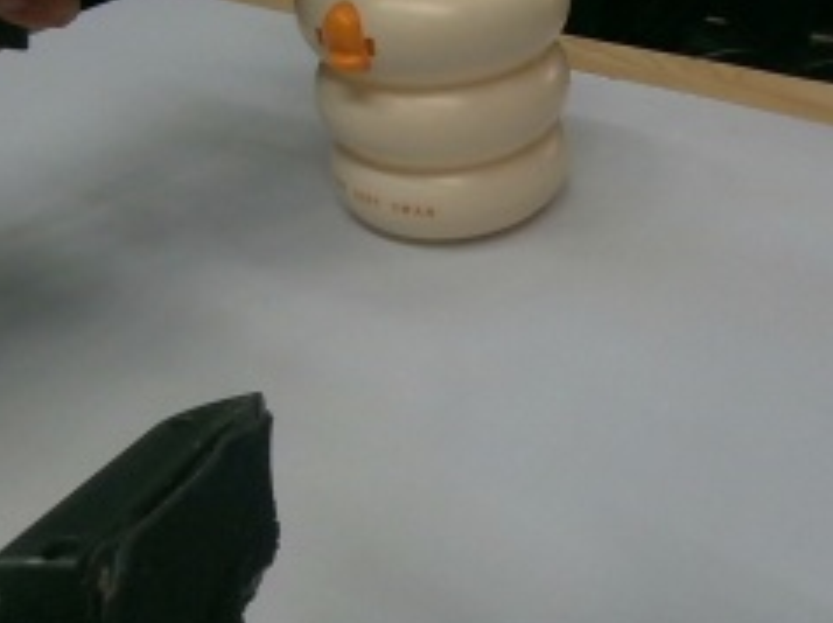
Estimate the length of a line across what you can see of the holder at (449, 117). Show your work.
Real size ≈ 9.2 cm
Edge pixels: (320, 108), (561, 108)
Size in pixels = 561 - 320 = 241 px
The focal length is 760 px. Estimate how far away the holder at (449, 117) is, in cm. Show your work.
Distance from the camera = focal length × real size / size in pixels = 760 × 9.2 / 241 = 29.0 cm
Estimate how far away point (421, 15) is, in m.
0.246
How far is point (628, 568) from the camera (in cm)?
20.2
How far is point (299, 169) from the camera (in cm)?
36.6
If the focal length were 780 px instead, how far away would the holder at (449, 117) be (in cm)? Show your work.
Distance from the camera = focal length × real size / size in pixels = 780 × 9.2 / 241 = 29.8 cm
